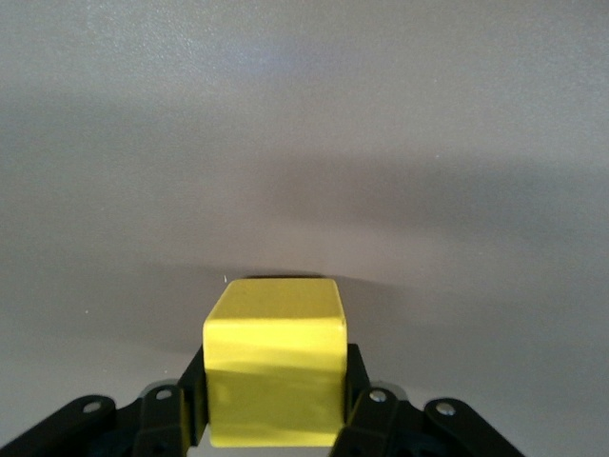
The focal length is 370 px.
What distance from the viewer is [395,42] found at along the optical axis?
0.480ft

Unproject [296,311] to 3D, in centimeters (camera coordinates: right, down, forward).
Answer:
(-0.4, 3.0, 13.6)

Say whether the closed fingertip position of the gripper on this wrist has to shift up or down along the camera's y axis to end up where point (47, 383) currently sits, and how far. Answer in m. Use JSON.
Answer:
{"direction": "down", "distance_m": 0.029}

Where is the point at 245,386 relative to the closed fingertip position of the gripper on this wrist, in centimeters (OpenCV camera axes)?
(-1.1, -0.5, -3.6)

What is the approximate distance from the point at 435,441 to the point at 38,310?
0.204 meters

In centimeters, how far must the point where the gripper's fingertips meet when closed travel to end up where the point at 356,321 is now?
4.5

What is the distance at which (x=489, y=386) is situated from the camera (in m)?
0.195

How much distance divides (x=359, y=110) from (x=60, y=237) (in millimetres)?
157

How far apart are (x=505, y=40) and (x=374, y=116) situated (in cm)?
5.8

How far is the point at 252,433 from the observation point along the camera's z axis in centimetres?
13.1

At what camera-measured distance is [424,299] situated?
0.595 feet

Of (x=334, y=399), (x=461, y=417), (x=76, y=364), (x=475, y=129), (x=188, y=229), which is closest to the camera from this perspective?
(x=461, y=417)

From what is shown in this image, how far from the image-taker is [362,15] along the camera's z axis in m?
0.144

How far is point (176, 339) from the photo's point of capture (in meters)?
0.197

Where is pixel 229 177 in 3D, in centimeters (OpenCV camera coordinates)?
(-3.5, -2.4, 16.7)

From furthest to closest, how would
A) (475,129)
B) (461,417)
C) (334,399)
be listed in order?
(475,129) > (334,399) > (461,417)

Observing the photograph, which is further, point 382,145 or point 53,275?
point 53,275

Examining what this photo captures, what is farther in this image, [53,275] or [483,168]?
[53,275]

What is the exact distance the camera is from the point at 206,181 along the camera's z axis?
0.169 meters

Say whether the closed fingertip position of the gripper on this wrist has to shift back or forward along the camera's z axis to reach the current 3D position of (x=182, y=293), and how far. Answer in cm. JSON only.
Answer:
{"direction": "forward", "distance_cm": 2.4}

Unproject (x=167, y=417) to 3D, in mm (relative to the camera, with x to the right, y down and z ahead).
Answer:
(-40, 54, 105)

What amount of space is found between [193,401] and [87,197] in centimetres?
11.1

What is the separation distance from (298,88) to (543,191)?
0.117 meters

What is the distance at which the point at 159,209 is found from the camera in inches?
6.85

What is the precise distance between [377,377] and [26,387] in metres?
0.203

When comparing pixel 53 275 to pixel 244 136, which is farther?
pixel 53 275

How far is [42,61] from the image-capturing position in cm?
15.6
